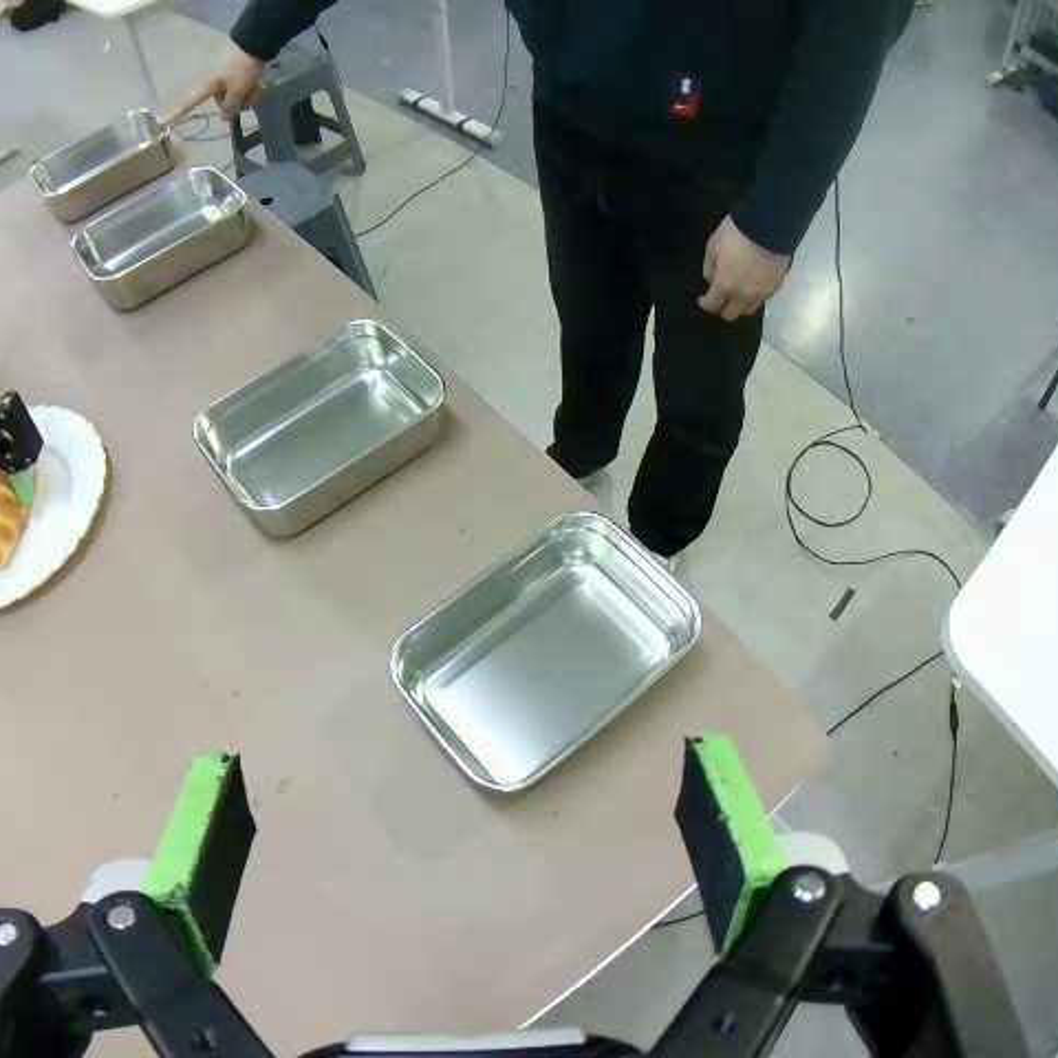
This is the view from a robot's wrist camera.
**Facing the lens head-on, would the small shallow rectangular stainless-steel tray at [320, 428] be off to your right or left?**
right

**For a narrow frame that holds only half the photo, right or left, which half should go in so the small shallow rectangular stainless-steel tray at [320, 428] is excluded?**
right

